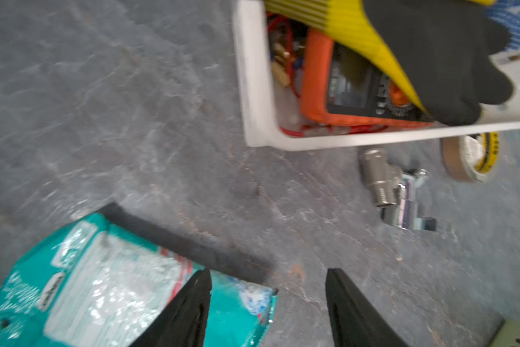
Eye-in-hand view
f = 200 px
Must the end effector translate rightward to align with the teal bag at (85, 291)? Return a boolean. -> False
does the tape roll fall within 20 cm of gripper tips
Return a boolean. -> False
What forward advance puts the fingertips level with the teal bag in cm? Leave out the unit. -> 1.1
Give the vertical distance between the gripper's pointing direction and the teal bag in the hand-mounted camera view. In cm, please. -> 2.4 down
